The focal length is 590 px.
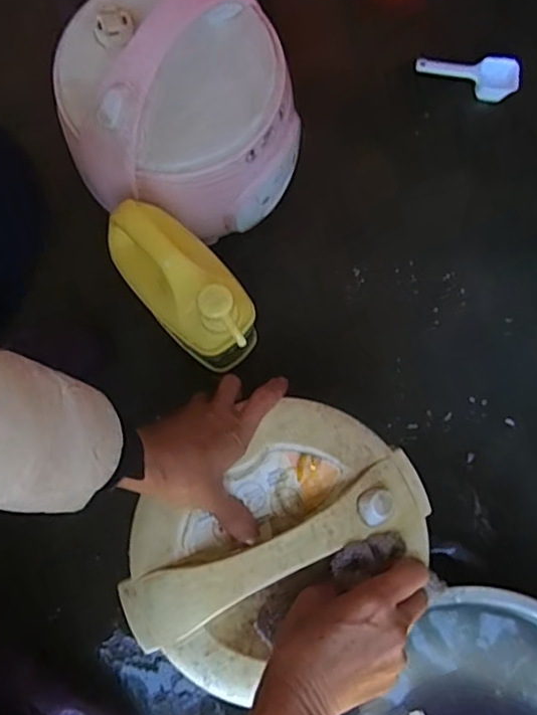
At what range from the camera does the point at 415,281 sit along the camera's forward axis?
725mm

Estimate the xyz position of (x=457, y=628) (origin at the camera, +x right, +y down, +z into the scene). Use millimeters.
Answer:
(190, 273, 596)

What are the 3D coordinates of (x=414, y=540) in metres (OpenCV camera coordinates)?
(0.114, 0.142, 0.460)

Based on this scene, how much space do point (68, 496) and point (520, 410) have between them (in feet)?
1.828

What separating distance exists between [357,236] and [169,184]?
0.932 feet

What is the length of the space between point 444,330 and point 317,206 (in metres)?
0.220

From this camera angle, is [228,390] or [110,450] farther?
[228,390]

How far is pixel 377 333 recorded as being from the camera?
0.713 metres

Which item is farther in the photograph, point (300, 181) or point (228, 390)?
point (300, 181)

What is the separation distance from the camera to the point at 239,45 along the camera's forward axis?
54.1cm

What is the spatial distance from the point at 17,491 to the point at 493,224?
646 millimetres

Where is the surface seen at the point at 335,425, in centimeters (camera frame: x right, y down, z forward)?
(5.4, 5.5, 47.6)

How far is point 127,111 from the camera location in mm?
500

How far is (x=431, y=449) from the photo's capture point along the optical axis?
0.690 metres

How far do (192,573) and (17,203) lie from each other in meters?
0.282

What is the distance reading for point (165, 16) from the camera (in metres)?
0.493

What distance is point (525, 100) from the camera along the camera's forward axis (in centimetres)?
76.8

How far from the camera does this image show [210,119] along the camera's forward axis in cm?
52.9

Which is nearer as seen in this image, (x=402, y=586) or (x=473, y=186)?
(x=402, y=586)

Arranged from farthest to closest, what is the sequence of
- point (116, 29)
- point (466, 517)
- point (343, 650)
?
point (466, 517) → point (116, 29) → point (343, 650)

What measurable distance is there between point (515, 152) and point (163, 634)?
69.0 cm

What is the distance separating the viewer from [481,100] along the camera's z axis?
0.766m

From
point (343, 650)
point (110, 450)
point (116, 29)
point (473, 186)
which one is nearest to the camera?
point (110, 450)
